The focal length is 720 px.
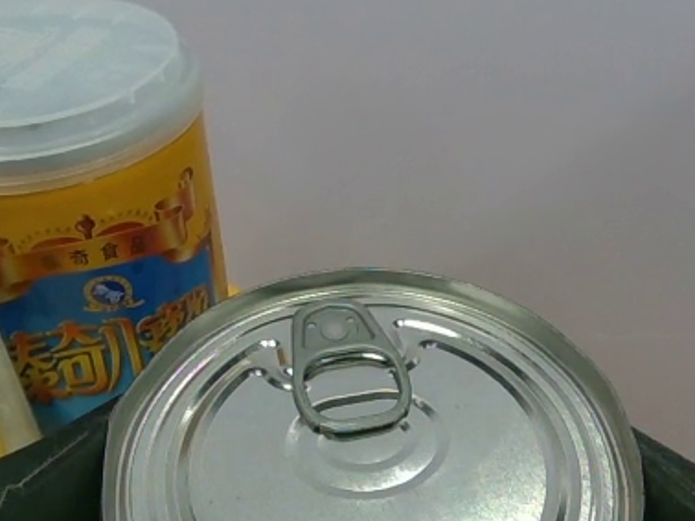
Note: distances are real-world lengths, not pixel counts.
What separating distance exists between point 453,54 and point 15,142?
0.253m

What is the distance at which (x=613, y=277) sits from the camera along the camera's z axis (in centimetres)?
42.6

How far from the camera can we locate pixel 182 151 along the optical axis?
0.146m

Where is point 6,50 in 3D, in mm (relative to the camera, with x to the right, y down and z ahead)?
(-66, -40, 145)

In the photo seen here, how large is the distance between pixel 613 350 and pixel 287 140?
257mm

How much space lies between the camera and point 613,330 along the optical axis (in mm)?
452

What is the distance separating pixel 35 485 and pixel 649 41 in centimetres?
33.7

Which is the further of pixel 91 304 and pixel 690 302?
pixel 690 302

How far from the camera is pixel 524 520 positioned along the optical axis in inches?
3.85

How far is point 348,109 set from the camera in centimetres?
35.6

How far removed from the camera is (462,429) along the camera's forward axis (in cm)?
10.9

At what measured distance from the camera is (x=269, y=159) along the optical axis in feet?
1.213

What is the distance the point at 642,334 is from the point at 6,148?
41.9 centimetres

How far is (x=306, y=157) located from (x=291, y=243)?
5.3cm

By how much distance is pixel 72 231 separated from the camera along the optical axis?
0.443 feet

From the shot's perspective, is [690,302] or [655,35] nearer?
[655,35]

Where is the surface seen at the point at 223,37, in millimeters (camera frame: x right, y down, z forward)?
(-55, -99, 335)

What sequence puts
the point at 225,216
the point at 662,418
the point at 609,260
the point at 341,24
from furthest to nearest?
the point at 662,418, the point at 609,260, the point at 225,216, the point at 341,24

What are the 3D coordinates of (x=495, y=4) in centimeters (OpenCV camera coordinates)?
(6.7, -11.4, 33.1)

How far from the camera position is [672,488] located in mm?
96

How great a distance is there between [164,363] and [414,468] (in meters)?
0.046

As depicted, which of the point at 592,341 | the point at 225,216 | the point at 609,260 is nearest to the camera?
the point at 225,216

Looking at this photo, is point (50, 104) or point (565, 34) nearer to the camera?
point (50, 104)
